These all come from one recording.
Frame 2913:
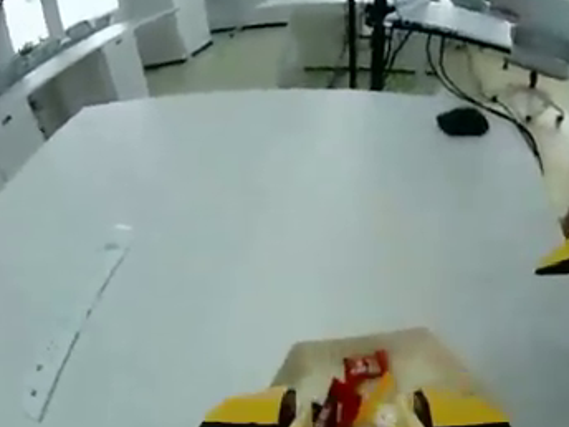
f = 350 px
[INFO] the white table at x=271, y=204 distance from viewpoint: 46 centimeters
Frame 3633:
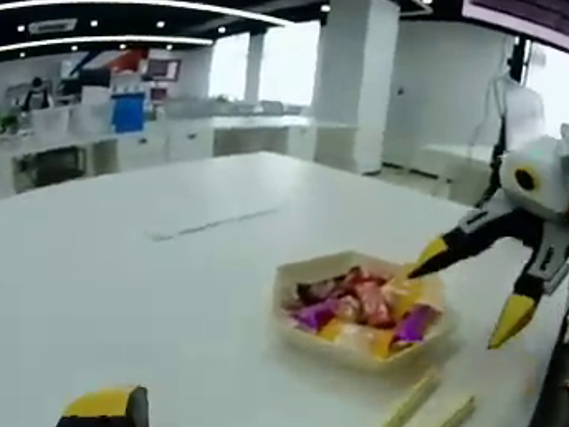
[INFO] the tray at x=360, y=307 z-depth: 36 centimeters
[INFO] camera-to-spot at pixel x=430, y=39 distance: 437 centimeters
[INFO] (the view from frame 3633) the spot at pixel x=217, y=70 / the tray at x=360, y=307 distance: 692 centimeters
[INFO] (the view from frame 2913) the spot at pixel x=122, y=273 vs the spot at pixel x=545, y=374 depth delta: 19 centimeters
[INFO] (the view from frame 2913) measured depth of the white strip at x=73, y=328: 36 centimeters
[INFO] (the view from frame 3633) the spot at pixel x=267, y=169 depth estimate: 115 centimeters
